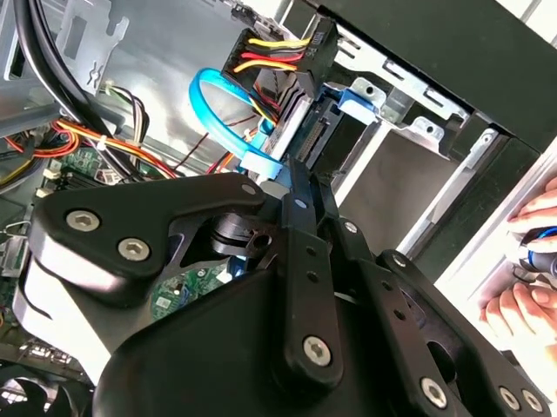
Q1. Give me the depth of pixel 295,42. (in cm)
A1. The estimated depth of pixel 295,42 from the camera is 13.2 cm.

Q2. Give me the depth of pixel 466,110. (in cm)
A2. The estimated depth of pixel 466,110 from the camera is 15.2 cm.

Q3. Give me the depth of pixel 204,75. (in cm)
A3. The estimated depth of pixel 204,75 from the camera is 17.6 cm.

